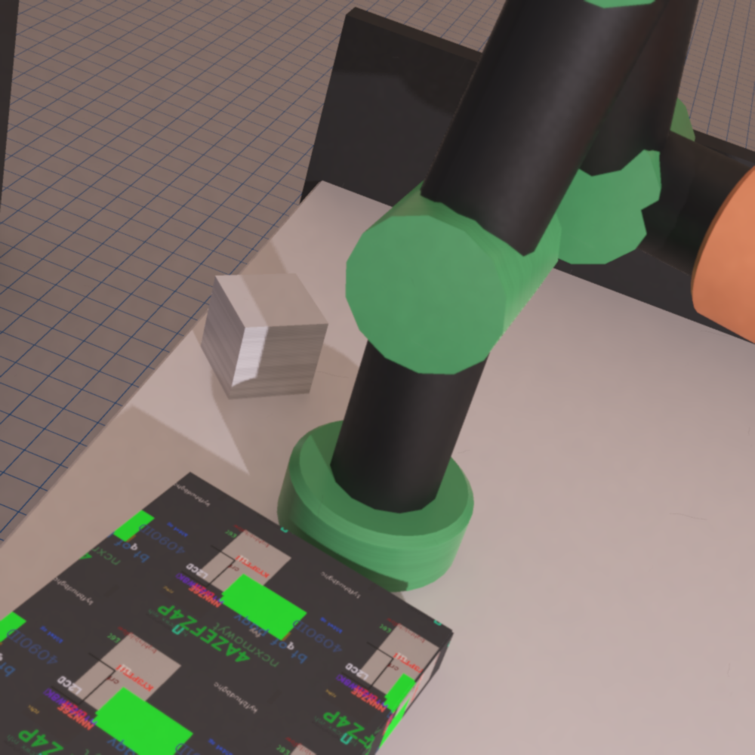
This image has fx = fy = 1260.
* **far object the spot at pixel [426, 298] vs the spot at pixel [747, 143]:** the spot at pixel [747, 143]
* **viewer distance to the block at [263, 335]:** 0.63 m
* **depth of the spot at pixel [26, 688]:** 0.45 m
